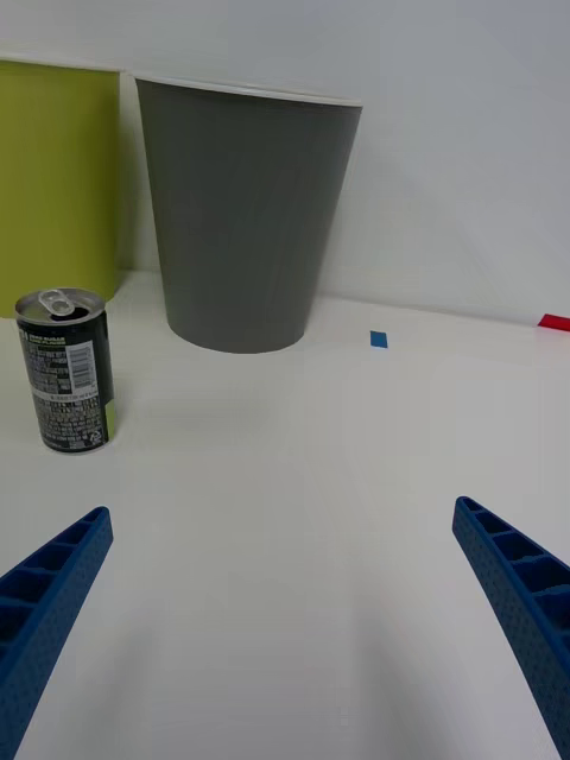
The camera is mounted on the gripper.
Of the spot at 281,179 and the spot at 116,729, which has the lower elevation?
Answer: Of the spot at 281,179 and the spot at 116,729, the spot at 116,729 is lower.
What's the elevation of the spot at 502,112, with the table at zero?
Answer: The spot at 502,112 is 0.235 metres above the table.
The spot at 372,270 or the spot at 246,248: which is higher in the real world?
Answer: The one that's higher is the spot at 246,248.
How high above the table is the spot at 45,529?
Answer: The spot at 45,529 is 0.000 metres above the table.
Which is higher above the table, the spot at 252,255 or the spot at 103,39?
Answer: Of the spot at 252,255 and the spot at 103,39, the spot at 103,39 is higher.
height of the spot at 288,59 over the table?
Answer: The spot at 288,59 is 0.256 metres above the table.
